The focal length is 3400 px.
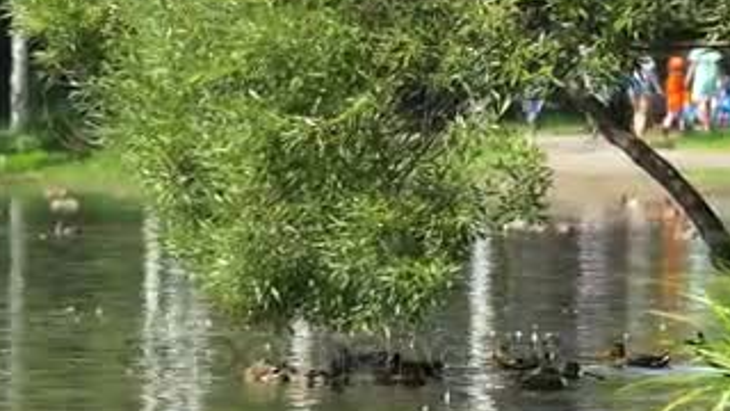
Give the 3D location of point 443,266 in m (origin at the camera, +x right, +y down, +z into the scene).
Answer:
(0.48, 0.37, 20.94)

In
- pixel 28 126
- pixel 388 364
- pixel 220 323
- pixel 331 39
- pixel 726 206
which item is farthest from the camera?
pixel 28 126

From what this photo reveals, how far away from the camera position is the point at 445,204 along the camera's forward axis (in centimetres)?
2104

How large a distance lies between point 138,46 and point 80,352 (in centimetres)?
512

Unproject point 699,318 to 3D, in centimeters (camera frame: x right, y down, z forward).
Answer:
(281, 95, 2861)

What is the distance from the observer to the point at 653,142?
5157cm

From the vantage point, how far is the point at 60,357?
2556 cm

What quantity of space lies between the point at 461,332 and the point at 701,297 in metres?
10.5

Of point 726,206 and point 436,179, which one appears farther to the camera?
point 726,206

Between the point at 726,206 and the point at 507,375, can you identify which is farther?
the point at 726,206

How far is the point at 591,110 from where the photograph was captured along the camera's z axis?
870 inches

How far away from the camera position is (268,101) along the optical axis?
2017 cm

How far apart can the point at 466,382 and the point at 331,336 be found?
1.50m

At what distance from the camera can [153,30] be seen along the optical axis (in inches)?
820

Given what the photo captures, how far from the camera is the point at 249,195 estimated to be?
67.8ft

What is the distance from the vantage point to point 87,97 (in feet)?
76.1

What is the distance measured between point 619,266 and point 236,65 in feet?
51.8

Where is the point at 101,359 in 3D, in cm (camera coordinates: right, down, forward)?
(-197, 115, 2548)

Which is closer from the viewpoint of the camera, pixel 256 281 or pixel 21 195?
pixel 256 281

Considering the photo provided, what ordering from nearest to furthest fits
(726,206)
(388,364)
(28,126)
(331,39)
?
1. (331,39)
2. (388,364)
3. (726,206)
4. (28,126)

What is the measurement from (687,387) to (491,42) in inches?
173

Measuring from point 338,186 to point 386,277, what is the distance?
0.63 meters

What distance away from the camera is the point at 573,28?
1979 centimetres
